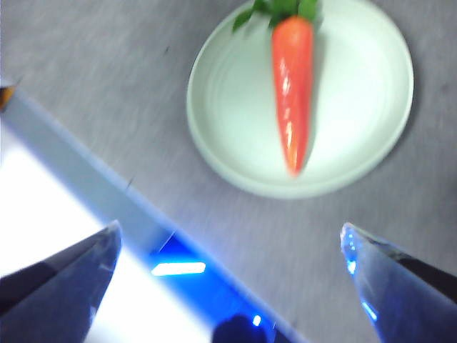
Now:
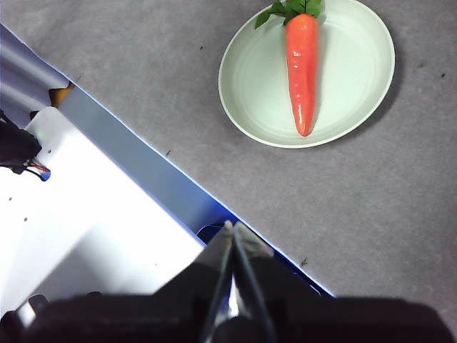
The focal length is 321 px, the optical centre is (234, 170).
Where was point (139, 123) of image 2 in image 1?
[92, 146]
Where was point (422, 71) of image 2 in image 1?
[445, 95]
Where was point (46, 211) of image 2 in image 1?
out of view
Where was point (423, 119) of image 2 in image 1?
[444, 161]
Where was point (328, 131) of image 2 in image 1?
[324, 170]
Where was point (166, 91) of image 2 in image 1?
[125, 105]
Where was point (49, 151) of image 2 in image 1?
out of view
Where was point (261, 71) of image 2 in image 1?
[242, 85]
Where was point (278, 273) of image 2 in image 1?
on the gripper
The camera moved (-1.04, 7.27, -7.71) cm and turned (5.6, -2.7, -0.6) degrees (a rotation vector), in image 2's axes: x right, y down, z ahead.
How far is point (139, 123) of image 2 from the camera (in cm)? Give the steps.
In image 1: (92, 146)
Lens distortion: small
With the camera's turn undone = (92, 146) rotated by (-5.6, 2.7, 0.6) degrees = (110, 176)
Shift in y = 176 - 123 = 53 px
Pixels from centre = 176 - 170 = 6 px
Depth = (focal length · move down - pixels from centre · move ahead) / shift = (321 · 7.27 - 6 · (-7.71)) / 53 = (2333.67 - (-46.26)) / 53 = 2379.93 / 53 = 44.9 cm
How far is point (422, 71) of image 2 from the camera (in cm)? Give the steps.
In image 1: (445, 95)
Lens distortion: small
With the camera's turn undone = (445, 95) rotated by (-5.6, 2.7, 0.6) degrees = (464, 128)
Shift in y = 128 - 71 = 57 px
Pixels from centre = 128 - 170 = -42 px
Depth = (focal length · move down - pixels from centre · move ahead) / shift = (321 · 7.27 - (-42) · (-7.71)) / 57 = (2333.67 - 323.82) / 57 = 2009.85 / 57 = 35.3 cm
